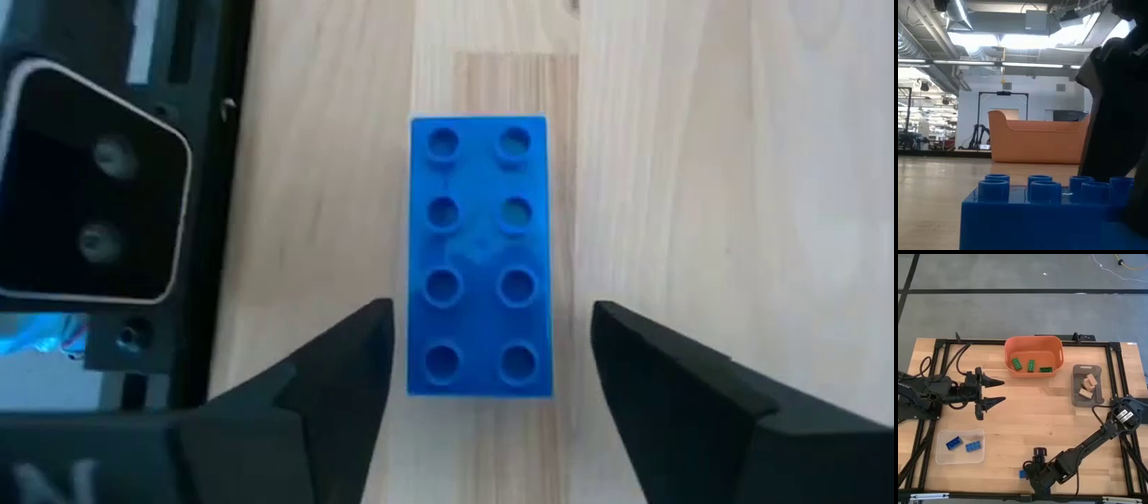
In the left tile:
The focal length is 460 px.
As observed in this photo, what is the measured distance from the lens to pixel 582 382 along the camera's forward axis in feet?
0.375

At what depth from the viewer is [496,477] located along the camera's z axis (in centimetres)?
11.2

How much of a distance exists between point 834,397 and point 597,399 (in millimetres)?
57

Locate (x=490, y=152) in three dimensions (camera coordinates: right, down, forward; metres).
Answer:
(0.010, -0.022, 0.101)

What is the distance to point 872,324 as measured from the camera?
0.373 ft

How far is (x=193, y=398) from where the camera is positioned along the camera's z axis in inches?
4.61

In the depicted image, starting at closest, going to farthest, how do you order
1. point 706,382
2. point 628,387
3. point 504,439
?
point 706,382, point 628,387, point 504,439

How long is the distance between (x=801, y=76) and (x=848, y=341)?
0.070 metres

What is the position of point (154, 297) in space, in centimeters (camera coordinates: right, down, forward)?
(-6.5, 1.0, 10.1)

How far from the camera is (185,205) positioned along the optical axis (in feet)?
0.352

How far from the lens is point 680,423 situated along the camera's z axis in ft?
0.238

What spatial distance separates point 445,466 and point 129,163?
98mm

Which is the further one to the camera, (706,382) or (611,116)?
(611,116)

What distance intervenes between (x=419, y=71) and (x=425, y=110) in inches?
0.47

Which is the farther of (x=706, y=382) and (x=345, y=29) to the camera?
(x=345, y=29)

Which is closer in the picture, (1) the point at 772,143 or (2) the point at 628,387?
(2) the point at 628,387

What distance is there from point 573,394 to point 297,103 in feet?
0.351

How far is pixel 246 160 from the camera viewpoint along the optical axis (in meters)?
0.126

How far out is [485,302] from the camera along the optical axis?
0.096 metres

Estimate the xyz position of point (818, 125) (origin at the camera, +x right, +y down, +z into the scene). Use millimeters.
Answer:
(99, -34, 121)

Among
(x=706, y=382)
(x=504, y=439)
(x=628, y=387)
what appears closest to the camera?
(x=706, y=382)

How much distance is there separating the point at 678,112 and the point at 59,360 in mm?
178

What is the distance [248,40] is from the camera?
0.132 metres
